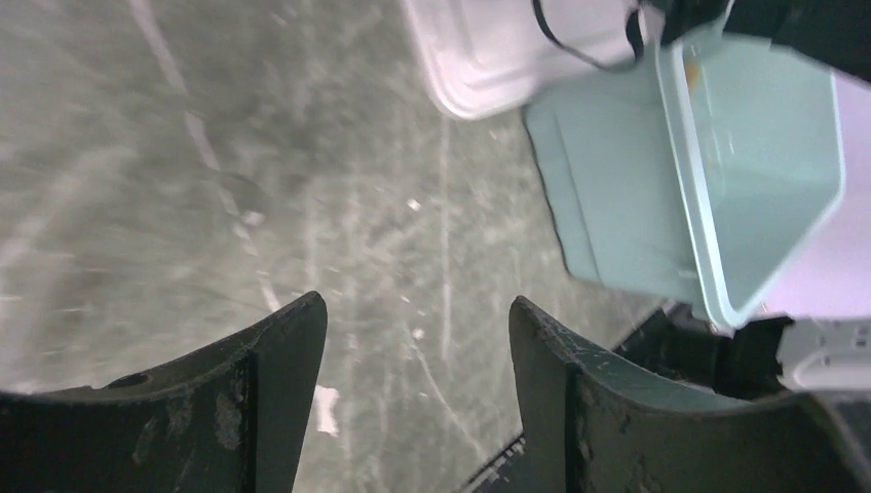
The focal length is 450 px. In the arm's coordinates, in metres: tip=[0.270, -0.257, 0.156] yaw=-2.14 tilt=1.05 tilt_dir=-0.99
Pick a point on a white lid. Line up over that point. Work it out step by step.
White lid: at (488, 55)
Going straight down, the gripper lands at: (282, 281)
Error right in the picture ≈ 0.148 m
Error up in the picture ≈ 0.172 m
Picture right, in the arm's axes = (cos(yaw), sin(yaw)) = (cos(-2.14), sin(-2.14)) = (-0.539, -0.842)
Picture up, in the arm's axes = (-sin(yaw), cos(yaw)) = (0.842, -0.539)
Move = error right · picture right + error up · picture up = 0.148 · (-0.539, -0.842) + 0.172 · (0.842, -0.539) = (0.065, -0.217) m
Target = tip + move = (0.270, -0.257) + (0.065, -0.217) = (0.335, -0.474) m
Distance to move = √(0.065² + (-0.217)²) = 0.227 m
Lined up before moving (within 0.02 m)? 0.227 ≥ 0.02, so no
